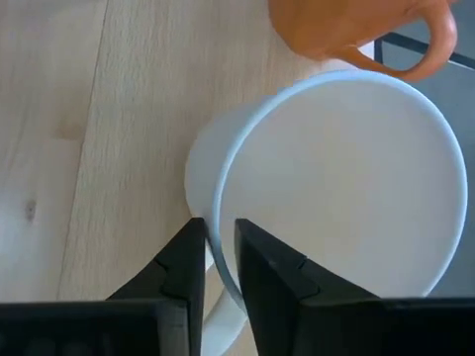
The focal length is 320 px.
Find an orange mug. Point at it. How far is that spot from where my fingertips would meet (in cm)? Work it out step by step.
Where the fingertips would meet: pixel (228, 230), depth ≈ 10.9 cm
Orange mug: pixel (324, 28), depth ≈ 18.7 cm
Ahead = object depth − fingertip depth = 18.7 − 10.9 = 7.8 cm
Right of the fingertips ≈ 6.4 cm
Down from the fingertips ≈ -10.5 cm
Distance = √(ahead² + right² + down²) = √(7.8² + 6.4² + (-10.5)²) = 14.6 cm
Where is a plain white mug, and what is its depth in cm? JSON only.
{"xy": [329, 162], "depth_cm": 14.4}
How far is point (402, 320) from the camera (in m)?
0.036
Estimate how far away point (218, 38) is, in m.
0.200
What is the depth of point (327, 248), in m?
0.147
